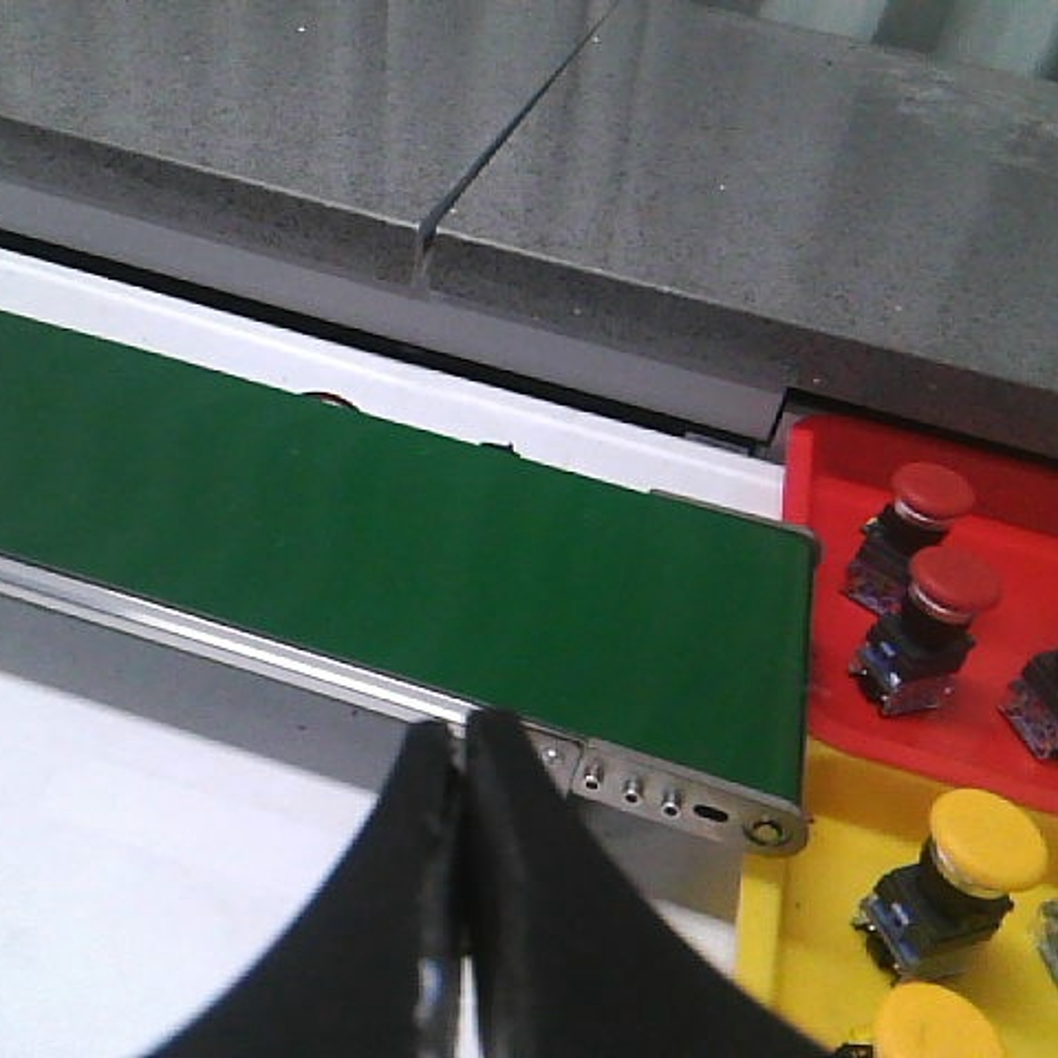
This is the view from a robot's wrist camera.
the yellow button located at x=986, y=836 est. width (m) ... 0.036
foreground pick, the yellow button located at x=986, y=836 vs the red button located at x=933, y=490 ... yellow button
